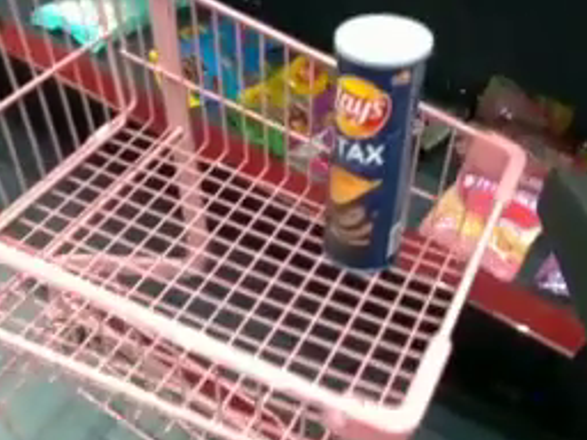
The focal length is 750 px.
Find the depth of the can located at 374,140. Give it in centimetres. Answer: 55.9
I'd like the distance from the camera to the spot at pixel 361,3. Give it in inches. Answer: 41.3
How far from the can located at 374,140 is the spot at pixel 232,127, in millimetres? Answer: 393
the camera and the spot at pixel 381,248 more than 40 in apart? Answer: Nope
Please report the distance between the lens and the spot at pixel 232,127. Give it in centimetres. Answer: 92.4
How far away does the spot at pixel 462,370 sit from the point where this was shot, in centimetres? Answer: 118.9
